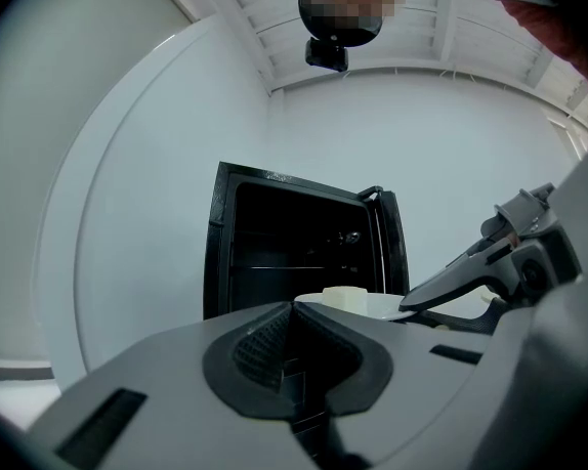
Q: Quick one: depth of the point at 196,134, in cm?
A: 53.0 cm.
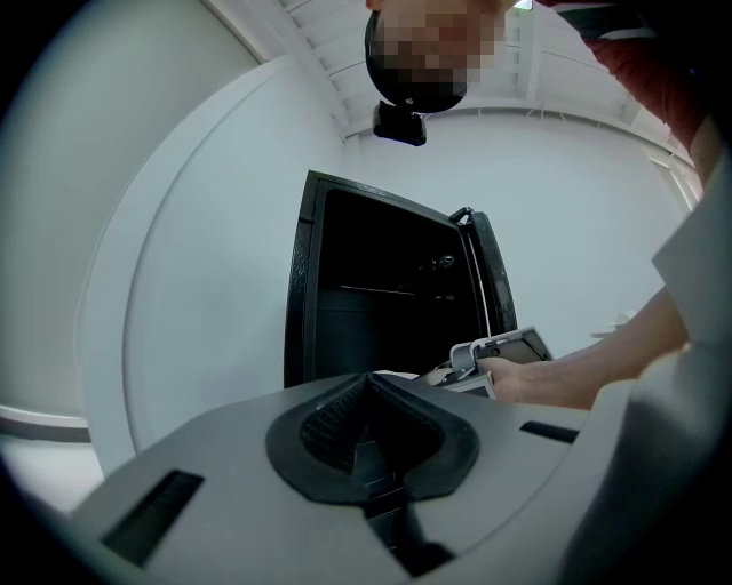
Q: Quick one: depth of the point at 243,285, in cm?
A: 49.7 cm.
